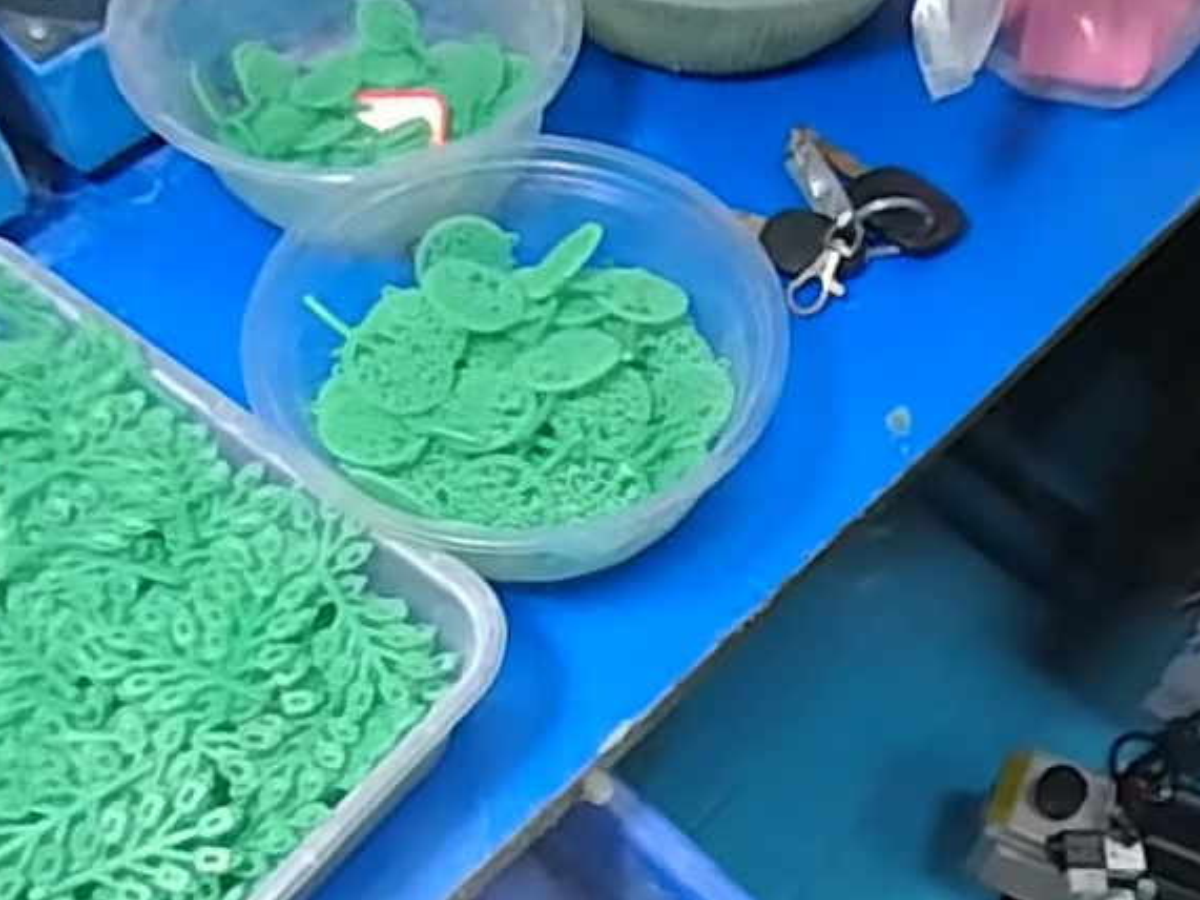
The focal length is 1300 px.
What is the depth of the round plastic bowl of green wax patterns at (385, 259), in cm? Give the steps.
Edges: (239, 349), (788, 349)
Physical size ~ 15.4 cm
Apparent size = 788 - 239 = 549 px
Distance = focal length * physical size / apparent size = 1300 * 15.4 / 549 = 36.5 cm
